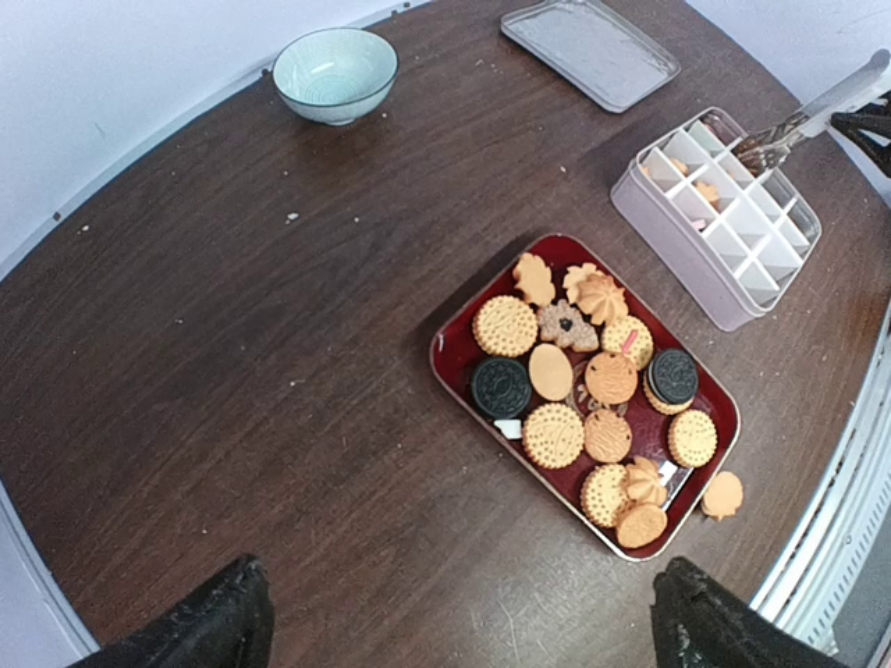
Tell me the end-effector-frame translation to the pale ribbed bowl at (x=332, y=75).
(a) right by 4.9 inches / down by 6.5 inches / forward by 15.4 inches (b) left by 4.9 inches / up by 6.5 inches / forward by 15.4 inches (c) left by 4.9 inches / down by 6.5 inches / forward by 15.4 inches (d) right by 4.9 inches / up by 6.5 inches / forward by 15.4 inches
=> b
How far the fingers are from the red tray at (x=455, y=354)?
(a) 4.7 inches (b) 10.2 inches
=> b
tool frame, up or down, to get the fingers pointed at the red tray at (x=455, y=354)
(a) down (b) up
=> a
